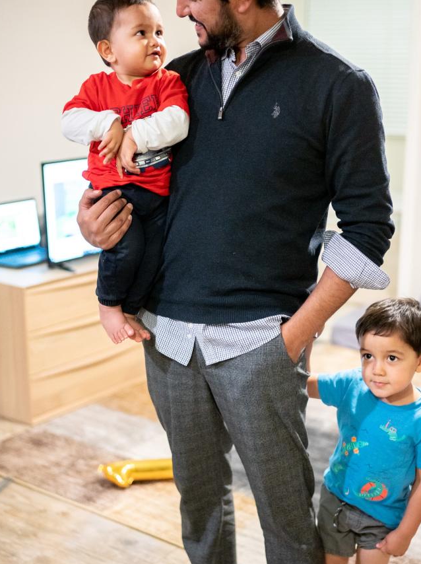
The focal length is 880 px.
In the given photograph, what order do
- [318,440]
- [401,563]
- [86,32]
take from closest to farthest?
[401,563]
[318,440]
[86,32]

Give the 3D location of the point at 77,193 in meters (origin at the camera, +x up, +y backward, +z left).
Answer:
(0.39, -3.89, 0.58)

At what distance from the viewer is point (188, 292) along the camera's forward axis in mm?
1775

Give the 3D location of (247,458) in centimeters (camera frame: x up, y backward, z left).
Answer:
(-37, -181, -8)

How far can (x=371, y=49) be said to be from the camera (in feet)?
18.8

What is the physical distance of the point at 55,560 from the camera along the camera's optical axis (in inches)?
100

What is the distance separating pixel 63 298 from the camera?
142 inches

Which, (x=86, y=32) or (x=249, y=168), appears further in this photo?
(x=86, y=32)

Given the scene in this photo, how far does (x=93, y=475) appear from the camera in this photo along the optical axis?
3091 millimetres

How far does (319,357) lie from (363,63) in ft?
7.62

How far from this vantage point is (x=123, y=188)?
1.82 metres

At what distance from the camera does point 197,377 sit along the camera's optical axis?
6.00 feet

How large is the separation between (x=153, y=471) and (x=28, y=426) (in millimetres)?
749

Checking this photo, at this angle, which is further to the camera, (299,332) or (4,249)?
(4,249)

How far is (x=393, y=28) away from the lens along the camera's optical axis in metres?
5.64

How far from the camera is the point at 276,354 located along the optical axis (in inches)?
67.9

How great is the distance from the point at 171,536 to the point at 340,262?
1366 millimetres

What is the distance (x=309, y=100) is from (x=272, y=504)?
2.69 ft

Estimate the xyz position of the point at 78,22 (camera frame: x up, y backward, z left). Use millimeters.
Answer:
(1171, -4045, 598)

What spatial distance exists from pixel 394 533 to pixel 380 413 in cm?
26

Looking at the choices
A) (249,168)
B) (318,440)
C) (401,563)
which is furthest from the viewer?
(318,440)

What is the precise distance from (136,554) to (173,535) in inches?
5.9

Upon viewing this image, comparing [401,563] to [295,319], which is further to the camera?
[401,563]
